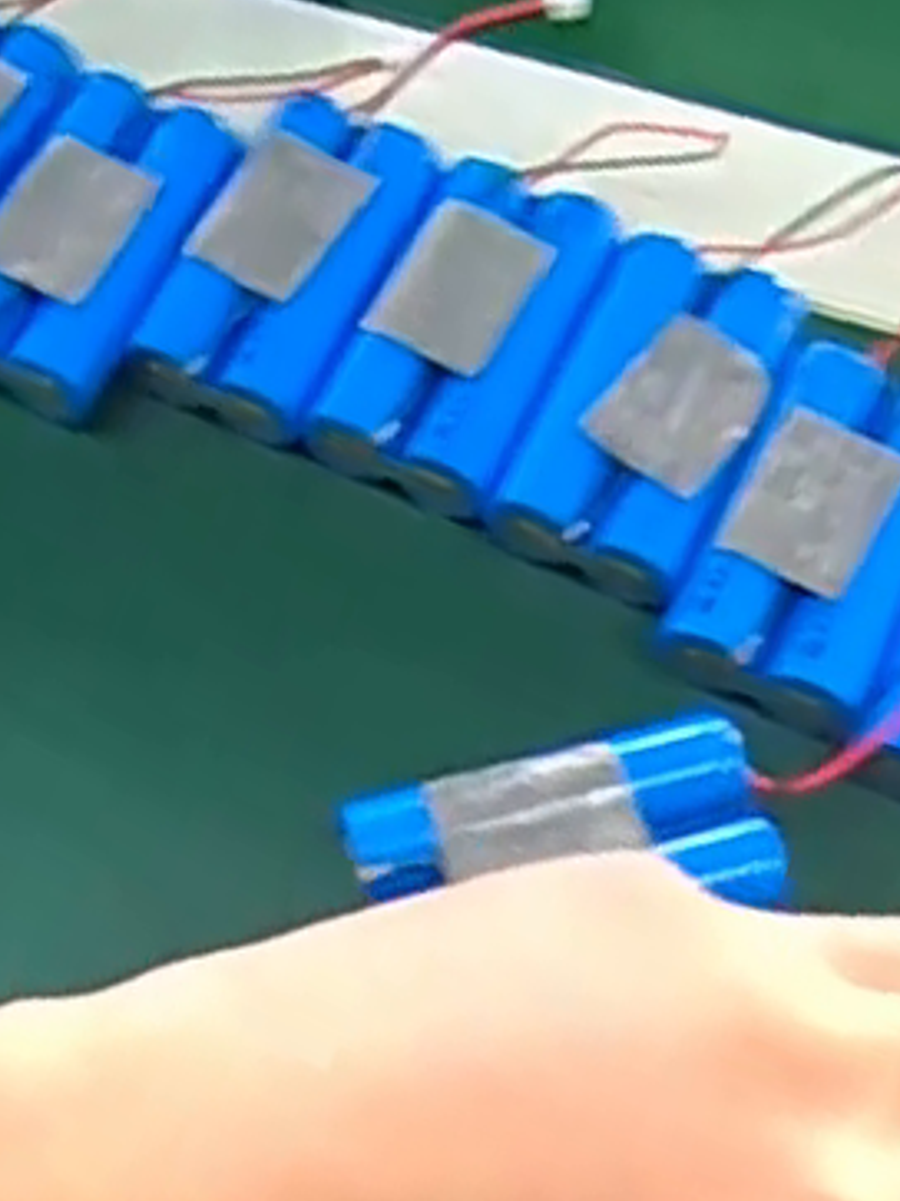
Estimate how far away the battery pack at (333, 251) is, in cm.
36.0
